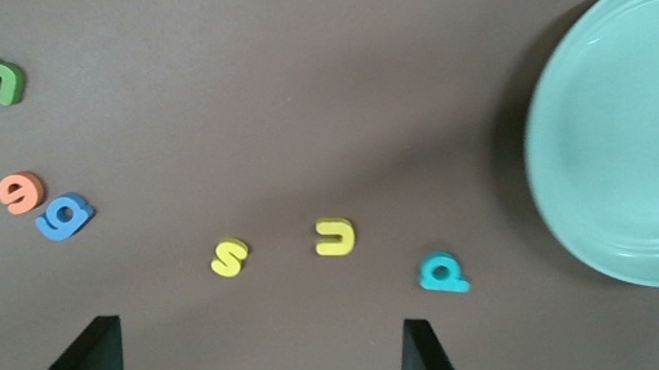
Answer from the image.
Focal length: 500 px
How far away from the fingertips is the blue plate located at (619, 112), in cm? 26.6 centimetres.
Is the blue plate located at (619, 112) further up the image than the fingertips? Yes.
